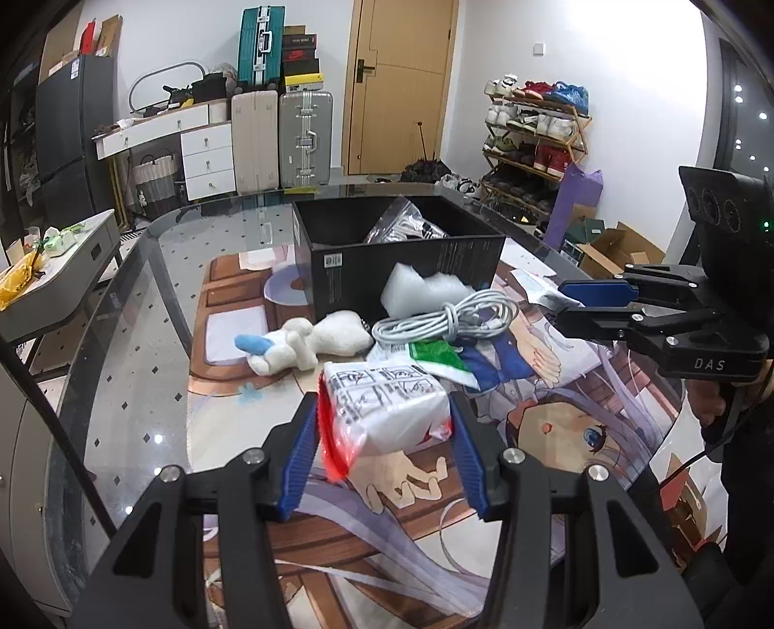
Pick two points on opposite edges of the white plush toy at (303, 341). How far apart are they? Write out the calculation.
Actual span ≈ 3.7 cm
Edge pixels: (296, 317), (312, 368)
Span in the image = √((312 - 296)² + (368 - 317)²) = 53 px
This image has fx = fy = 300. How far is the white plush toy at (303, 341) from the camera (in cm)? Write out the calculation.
Depth = focal length · actual span / span in the image = 300 · 3.7 / 53 = 20.9 cm
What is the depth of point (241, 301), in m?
0.262
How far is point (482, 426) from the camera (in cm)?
9.4
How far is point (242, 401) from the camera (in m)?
0.181
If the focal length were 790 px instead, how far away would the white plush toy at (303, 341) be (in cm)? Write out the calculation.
Depth = focal length · actual span / span in the image = 790 · 3.7 / 53 = 55.2 cm
